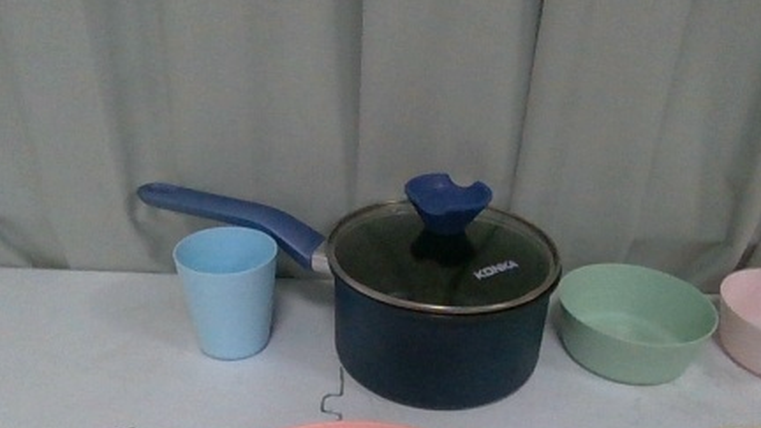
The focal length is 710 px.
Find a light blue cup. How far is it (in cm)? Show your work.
Pixel: (224, 317)
Opposite edges: (218, 227), (253, 353)
Size in pixels = sqrt((253 - 218)^2 + (353 - 227)^2) = 131 px
True size ≈ 10.3 cm
Distance from the camera = focal length * true size / size in pixels = 710 * 10.3 / 131 = 55.8 cm
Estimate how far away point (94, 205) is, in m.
0.599
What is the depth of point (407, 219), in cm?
55.3
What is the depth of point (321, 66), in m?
0.523
